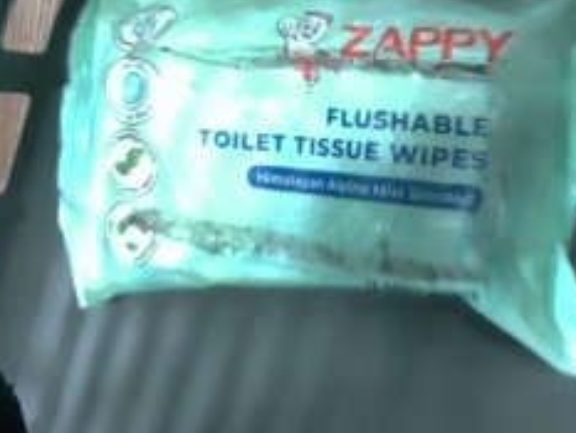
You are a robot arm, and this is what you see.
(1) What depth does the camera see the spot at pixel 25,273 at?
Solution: about 215 millimetres
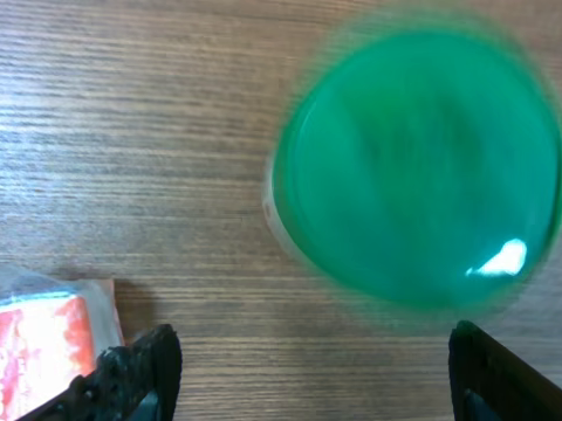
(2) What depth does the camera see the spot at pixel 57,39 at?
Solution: about 163 millimetres
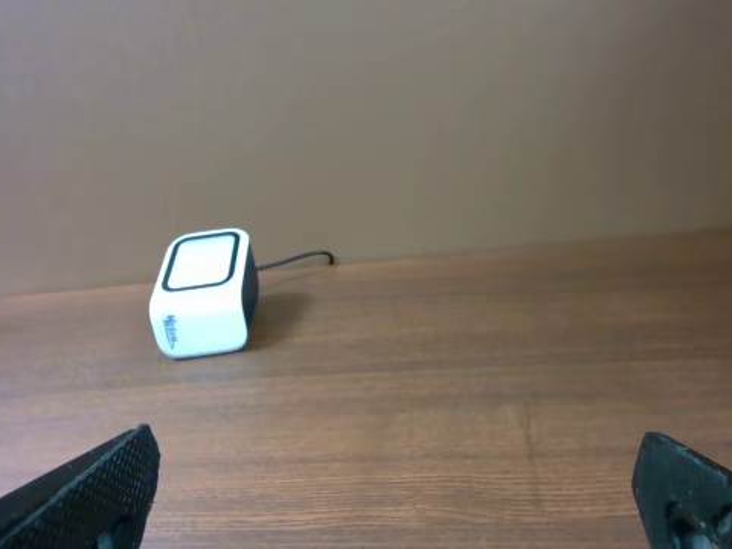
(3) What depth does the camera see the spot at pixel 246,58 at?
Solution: about 552 millimetres
